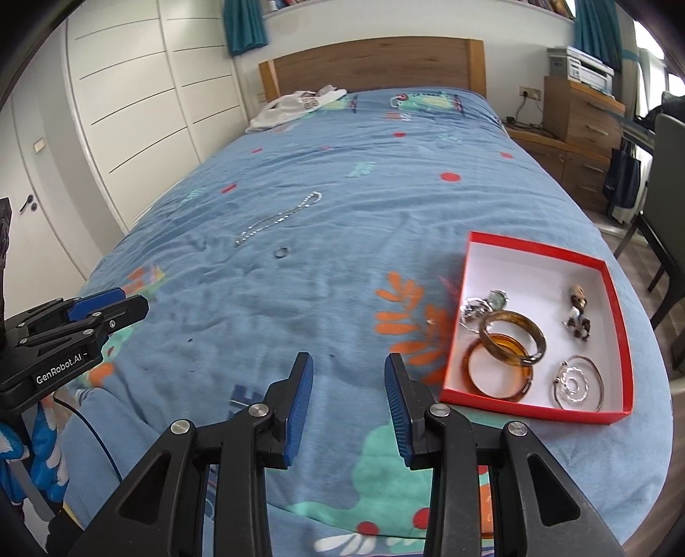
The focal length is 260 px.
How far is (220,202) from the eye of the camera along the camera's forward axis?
1.810ft

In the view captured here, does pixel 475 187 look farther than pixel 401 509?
Yes

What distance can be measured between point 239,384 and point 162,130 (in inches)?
62.05

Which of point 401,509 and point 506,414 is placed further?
point 506,414

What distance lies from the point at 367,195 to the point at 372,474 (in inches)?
16.80

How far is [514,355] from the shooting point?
0.638 ft

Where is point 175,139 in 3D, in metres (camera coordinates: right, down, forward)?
(-1.029, -0.902, 1.122)

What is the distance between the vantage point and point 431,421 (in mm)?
72

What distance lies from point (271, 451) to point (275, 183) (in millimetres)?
607

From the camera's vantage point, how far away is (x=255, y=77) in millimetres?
1455

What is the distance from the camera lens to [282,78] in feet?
4.60

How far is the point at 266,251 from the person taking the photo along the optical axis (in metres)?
0.39

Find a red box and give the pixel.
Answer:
(616,300)

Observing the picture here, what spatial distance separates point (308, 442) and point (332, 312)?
139mm

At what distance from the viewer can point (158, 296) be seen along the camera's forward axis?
14.66 inches

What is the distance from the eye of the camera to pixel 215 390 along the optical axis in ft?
0.81

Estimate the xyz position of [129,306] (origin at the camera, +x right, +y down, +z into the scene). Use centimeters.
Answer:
(-15.7, 1.0, 14.0)

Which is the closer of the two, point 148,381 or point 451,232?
point 148,381
